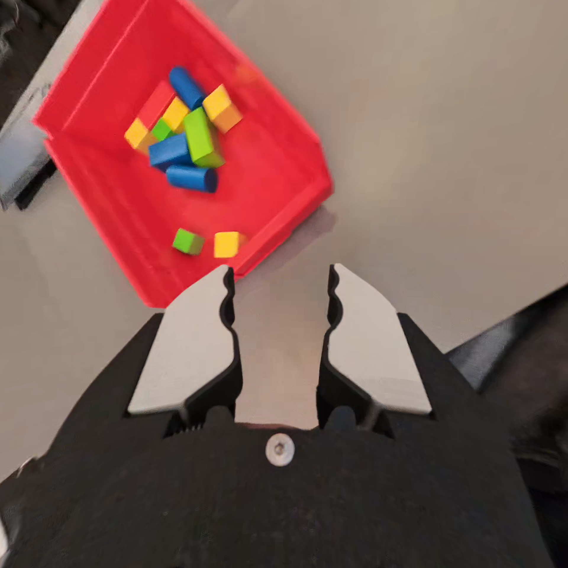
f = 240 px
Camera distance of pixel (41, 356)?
45.1 centimeters from the camera.
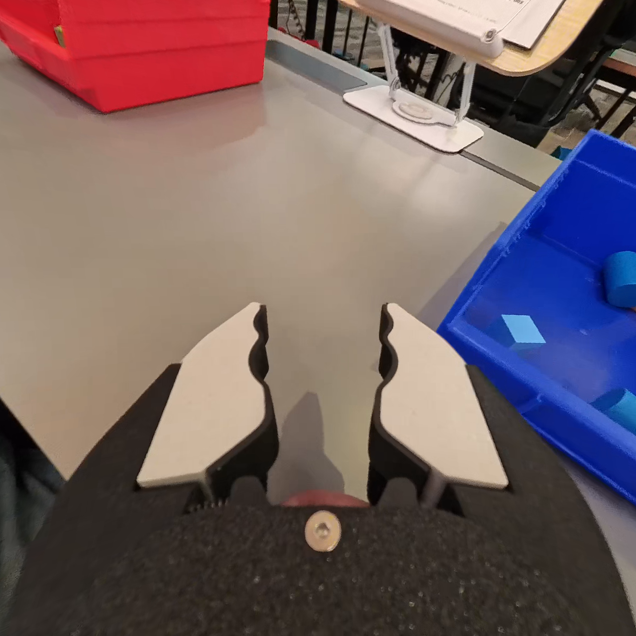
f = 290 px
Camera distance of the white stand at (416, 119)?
49.8 centimeters from the camera.
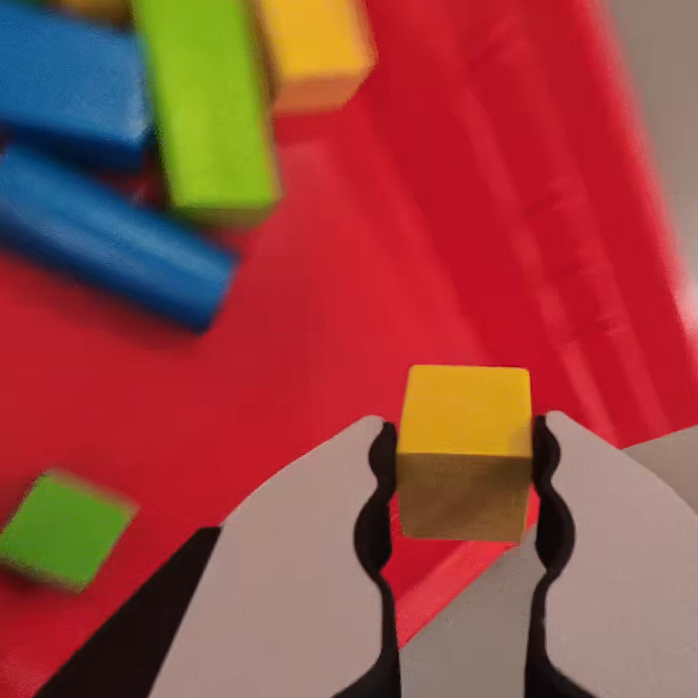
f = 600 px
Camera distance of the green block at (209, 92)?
20.6 centimeters from the camera.
